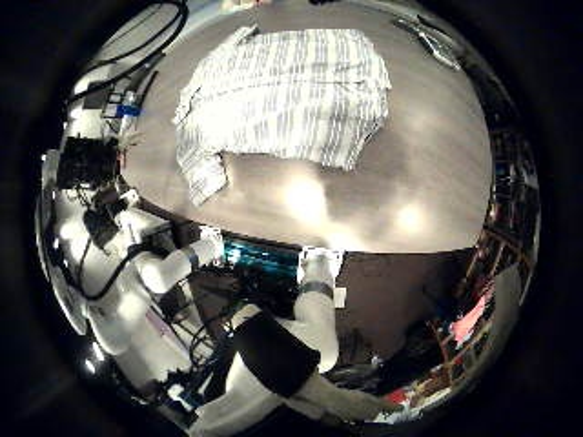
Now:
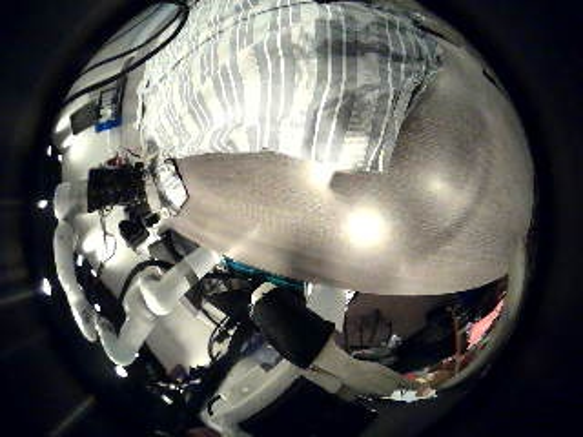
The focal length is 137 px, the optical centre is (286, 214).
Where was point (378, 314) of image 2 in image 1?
[356, 334]
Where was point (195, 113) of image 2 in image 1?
[256, 129]
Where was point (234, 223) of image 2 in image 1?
[262, 202]
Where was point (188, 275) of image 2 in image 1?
[192, 259]
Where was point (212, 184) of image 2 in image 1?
[252, 174]
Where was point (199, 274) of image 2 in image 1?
[201, 260]
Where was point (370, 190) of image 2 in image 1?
[346, 180]
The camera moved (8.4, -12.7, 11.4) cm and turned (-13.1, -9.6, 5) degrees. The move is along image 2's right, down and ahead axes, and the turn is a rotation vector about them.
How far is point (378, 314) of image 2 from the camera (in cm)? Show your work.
Same point in image 1: (356, 334)
Lens distortion: too large to triangulate
Depth ~ 124.1 cm
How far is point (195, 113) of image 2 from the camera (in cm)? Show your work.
Same point in image 1: (256, 129)
Lens distortion: too large to triangulate
Depth ~ 14.9 cm
